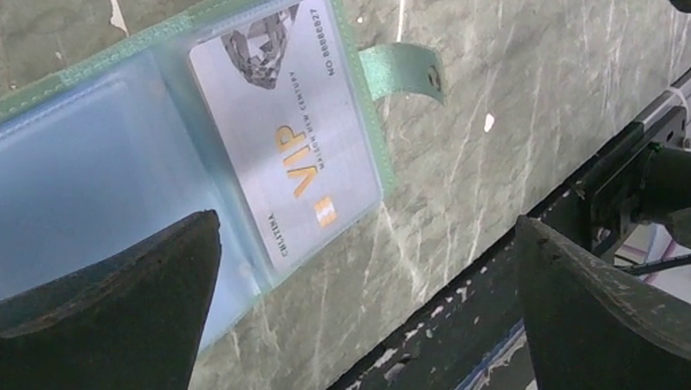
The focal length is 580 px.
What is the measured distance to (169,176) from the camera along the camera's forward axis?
0.587ft

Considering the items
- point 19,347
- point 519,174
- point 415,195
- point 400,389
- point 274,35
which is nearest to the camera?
point 19,347

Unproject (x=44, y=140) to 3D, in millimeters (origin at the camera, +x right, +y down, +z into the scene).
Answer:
(-76, -14, 151)

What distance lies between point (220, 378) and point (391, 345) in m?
0.10

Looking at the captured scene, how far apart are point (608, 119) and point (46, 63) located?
0.37m

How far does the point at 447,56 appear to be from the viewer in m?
0.27

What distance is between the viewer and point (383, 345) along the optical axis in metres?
0.29

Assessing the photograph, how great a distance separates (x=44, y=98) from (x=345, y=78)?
99 millimetres

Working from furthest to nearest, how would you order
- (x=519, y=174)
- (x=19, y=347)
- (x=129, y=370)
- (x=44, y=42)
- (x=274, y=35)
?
(x=519, y=174) → (x=274, y=35) → (x=44, y=42) → (x=129, y=370) → (x=19, y=347)

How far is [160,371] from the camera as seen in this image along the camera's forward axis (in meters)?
0.12

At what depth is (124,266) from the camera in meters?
0.11

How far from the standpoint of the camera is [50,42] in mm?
156

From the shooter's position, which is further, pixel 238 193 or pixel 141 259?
pixel 238 193

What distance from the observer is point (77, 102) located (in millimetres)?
154

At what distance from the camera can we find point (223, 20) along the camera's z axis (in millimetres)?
180

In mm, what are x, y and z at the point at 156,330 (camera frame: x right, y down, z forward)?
(-35, 25, 114)

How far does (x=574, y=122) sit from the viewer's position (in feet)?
1.23

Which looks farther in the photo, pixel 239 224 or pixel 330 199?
pixel 330 199

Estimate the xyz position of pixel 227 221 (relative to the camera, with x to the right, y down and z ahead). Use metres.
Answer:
(-0.038, 0.009, 0.195)

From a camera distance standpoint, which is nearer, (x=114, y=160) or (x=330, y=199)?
(x=114, y=160)

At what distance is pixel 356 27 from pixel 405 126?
0.176 feet

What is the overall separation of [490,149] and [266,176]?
154 mm

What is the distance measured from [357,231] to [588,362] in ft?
0.54
